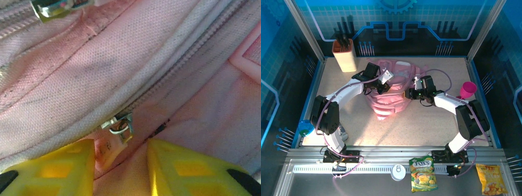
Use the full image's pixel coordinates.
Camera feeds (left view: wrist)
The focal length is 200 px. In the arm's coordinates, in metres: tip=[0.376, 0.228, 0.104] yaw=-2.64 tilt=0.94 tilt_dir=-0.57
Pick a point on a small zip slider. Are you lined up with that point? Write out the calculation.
Small zip slider: pixel (120, 126)
Where the gripper would land if lowered vertically: (120, 149)
Gap right in the image: about 0.006 m
Gap up in the image: about 0.009 m
Image right, in the arm's axes = (cos(yaw), sin(yaw)) = (cos(-2.64), sin(-2.64)) = (-0.877, -0.481)
Image up, in the arm's axes = (-sin(yaw), cos(yaw)) = (0.481, -0.877)
Move = gap right * image right + gap up * image up = 0.006 * (-0.877, -0.481) + 0.009 * (0.481, -0.877) = (-0.001, -0.011) m
Goal = tip + move = (0.376, 0.228) + (-0.001, -0.011) = (0.375, 0.217) m
Length of the move = sqrt((-0.001)^2 + (-0.011)^2) = 0.011 m
Lined up (within 0.02 m)? 0.011 < 0.02, so yes
